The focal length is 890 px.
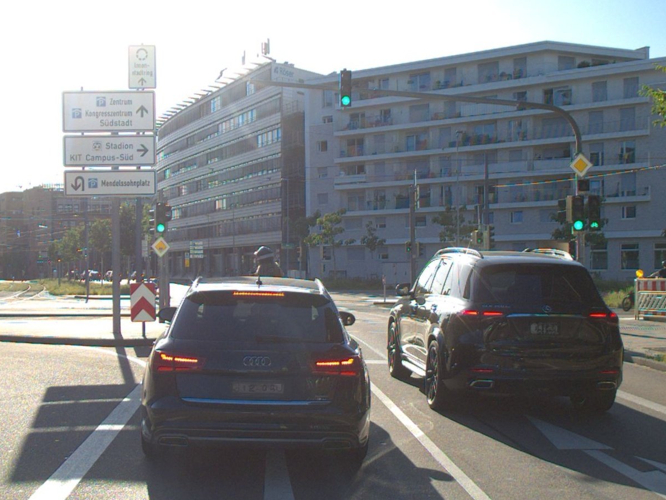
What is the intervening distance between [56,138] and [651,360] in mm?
12464

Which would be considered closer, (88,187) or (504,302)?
(504,302)

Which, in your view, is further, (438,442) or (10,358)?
(10,358)

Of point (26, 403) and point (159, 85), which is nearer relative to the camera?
point (26, 403)

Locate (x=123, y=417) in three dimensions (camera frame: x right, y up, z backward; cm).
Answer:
(-215, -164, -906)

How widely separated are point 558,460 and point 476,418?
2.02 metres

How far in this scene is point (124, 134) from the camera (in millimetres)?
19178

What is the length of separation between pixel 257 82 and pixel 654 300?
1180cm

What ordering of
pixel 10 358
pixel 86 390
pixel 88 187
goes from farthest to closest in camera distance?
1. pixel 88 187
2. pixel 10 358
3. pixel 86 390

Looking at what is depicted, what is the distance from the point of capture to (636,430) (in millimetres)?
9050

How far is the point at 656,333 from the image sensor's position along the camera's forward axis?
19.7 meters

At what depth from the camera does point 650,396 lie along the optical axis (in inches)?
447

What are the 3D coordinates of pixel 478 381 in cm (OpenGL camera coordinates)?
(151, -130, -940)

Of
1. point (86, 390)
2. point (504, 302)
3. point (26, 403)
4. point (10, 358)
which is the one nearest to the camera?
point (504, 302)

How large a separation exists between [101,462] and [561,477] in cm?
362

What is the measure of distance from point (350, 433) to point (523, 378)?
3.38 metres

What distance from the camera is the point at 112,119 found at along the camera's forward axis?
19.0 meters

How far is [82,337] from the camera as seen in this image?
59.1ft

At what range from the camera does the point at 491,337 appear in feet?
30.7

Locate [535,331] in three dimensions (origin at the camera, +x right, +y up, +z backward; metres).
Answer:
(2.08, -0.80, -9.34)

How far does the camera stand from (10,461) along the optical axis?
7048mm

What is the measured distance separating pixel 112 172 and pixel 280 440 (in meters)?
13.6

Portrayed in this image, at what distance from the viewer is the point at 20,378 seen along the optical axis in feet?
40.7
